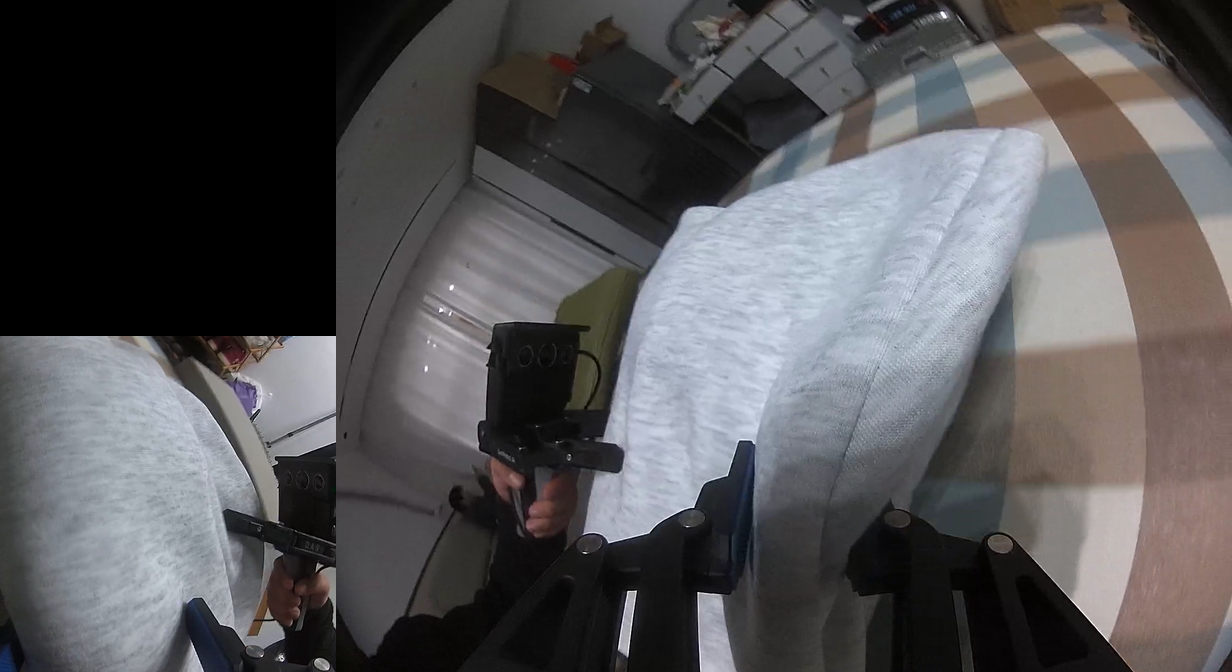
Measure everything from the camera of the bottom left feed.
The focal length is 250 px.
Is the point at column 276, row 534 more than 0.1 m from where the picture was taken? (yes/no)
Yes.
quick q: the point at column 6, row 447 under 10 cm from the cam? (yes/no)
Yes.
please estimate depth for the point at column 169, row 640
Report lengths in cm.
9.3
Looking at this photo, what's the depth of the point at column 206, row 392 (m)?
0.441
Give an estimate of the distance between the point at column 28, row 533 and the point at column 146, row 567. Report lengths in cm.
4.5
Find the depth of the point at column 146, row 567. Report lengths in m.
0.093
